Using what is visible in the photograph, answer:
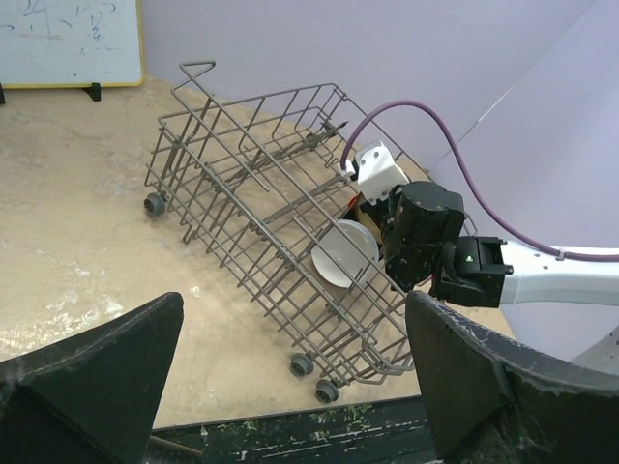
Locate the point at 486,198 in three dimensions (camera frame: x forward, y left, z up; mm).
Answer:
(1074, -495, 105)

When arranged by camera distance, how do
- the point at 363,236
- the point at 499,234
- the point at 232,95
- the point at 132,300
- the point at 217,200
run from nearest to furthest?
the point at 132,300, the point at 363,236, the point at 217,200, the point at 232,95, the point at 499,234

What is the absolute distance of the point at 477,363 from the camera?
8.4cm

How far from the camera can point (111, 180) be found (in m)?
0.591

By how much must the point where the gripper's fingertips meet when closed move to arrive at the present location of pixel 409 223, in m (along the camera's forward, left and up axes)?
(0.267, -0.113, 0.038)

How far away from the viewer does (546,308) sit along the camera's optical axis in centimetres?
88.4

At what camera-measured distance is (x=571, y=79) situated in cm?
92.3

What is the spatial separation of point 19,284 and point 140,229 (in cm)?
16.7

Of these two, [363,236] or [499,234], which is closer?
[363,236]

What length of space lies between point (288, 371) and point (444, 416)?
474 mm

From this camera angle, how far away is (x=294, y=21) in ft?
2.604

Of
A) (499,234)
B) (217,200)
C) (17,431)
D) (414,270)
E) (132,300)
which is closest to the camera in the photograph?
(17,431)

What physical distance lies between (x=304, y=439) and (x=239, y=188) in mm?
446

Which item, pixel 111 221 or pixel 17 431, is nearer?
pixel 17 431

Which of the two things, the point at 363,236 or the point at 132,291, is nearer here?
the point at 132,291

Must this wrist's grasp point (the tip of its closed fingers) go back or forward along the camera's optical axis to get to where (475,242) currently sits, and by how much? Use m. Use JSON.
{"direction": "forward", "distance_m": 0.291}

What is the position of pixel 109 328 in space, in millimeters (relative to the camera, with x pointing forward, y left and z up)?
(102, 56, -25)

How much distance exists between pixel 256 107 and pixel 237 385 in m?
0.677

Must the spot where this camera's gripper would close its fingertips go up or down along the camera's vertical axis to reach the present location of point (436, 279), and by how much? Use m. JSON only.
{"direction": "down", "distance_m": 0.027}

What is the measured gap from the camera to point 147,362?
0.379ft

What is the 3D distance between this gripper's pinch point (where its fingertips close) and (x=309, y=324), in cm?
48.3

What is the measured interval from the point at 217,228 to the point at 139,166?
169 mm

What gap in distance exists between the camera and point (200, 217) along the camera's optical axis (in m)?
0.638

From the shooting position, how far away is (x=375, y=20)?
831 mm

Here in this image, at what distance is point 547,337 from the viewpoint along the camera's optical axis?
87.4cm

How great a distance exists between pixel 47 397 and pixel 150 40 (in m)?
0.854

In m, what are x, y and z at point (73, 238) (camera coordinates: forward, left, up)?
(0.504, 0.327, -0.004)
